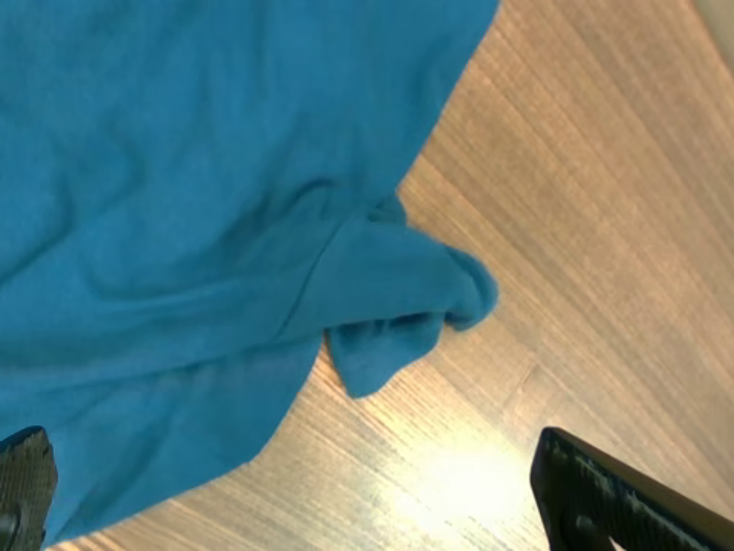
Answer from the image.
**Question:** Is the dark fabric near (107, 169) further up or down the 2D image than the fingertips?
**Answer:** up

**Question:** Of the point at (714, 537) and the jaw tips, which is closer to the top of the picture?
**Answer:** the jaw tips

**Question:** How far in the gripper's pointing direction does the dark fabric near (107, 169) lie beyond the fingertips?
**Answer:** 133 mm

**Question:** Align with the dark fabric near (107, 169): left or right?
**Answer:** left

